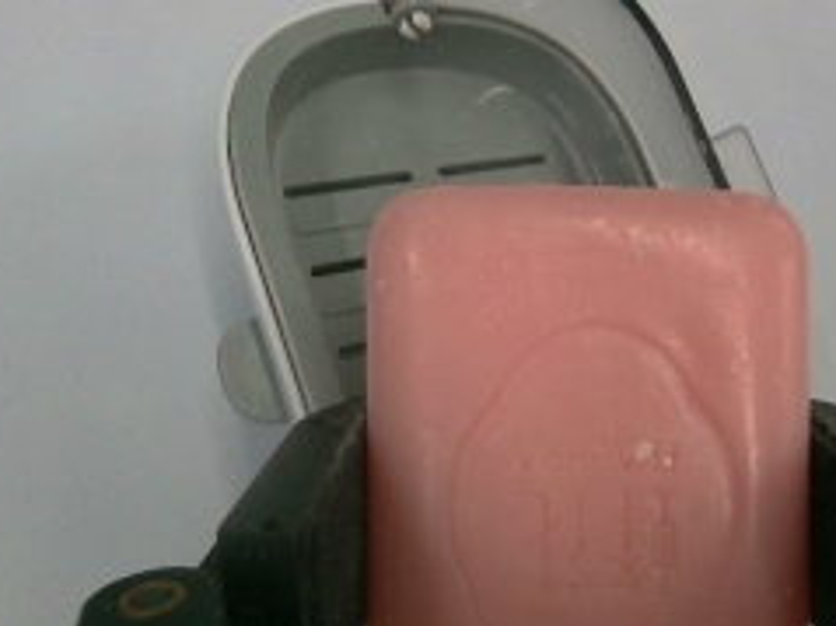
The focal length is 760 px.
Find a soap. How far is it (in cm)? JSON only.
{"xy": [589, 372], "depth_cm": 8.1}
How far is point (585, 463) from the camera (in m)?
0.081
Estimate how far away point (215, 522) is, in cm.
16.8
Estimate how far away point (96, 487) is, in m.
0.167
